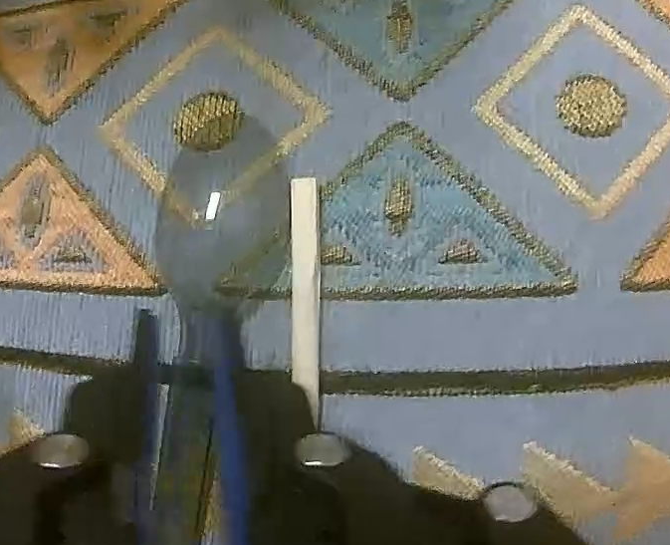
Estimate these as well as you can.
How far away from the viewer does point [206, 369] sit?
Roughly 151 millimeters
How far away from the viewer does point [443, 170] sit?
Roughly 150 millimeters
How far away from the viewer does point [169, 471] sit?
Roughly 148 millimeters
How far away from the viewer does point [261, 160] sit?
Roughly 155 millimeters
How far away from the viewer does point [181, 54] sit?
Roughly 161 millimeters
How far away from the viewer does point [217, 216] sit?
Roughly 155 millimeters
